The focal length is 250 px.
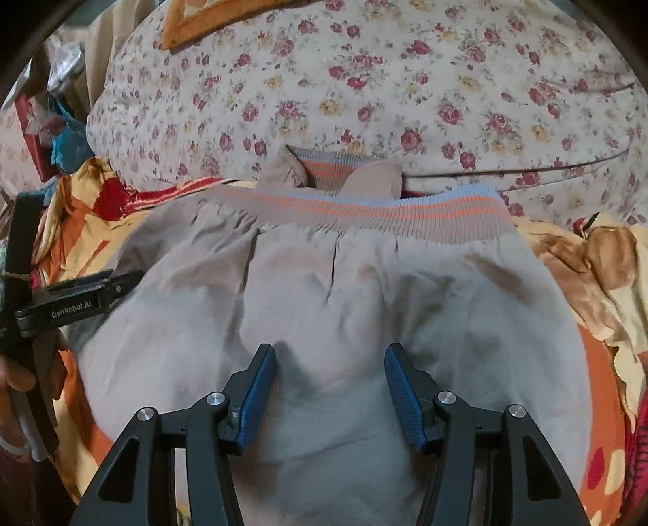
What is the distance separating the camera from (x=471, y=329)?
0.329 feet

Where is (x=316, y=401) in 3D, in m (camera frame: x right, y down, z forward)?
(-0.004, 0.045, 0.090)

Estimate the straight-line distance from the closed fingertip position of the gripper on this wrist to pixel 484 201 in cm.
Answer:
15.1

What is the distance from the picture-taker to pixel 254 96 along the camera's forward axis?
10.67 inches

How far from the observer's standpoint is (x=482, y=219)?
0.140 m

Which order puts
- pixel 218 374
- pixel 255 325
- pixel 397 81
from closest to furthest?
1. pixel 218 374
2. pixel 255 325
3. pixel 397 81

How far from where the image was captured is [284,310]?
0.120 meters

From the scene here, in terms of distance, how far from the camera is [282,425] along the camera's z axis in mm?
82

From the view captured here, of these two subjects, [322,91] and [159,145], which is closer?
[322,91]

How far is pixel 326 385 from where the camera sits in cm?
9.4

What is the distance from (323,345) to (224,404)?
0.163ft

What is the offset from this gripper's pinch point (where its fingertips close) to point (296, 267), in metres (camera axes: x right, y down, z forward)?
(-0.018, -0.047, 0.010)

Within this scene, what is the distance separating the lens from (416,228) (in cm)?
15.5

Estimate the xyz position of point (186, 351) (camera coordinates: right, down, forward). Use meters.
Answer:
(-0.064, 0.030, 0.099)

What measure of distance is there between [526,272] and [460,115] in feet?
0.702

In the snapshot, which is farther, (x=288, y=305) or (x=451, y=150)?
(x=451, y=150)

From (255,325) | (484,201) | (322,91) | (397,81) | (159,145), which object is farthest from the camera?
(159,145)

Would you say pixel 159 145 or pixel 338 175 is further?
pixel 159 145

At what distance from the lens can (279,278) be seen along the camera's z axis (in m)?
0.135

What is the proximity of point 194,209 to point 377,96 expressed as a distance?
0.244m

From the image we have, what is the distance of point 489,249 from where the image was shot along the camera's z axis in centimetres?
12.7

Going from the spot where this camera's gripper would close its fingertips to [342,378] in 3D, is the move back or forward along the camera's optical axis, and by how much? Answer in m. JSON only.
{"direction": "back", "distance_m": 0.033}

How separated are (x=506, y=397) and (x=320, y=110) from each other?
0.328 m

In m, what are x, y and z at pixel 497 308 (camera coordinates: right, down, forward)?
(0.086, 0.011, 0.104)

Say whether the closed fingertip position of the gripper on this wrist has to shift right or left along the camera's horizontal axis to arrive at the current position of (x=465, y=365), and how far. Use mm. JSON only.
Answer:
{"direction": "right", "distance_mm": 59}

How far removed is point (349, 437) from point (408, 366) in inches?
1.37

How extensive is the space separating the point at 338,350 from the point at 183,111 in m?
0.487
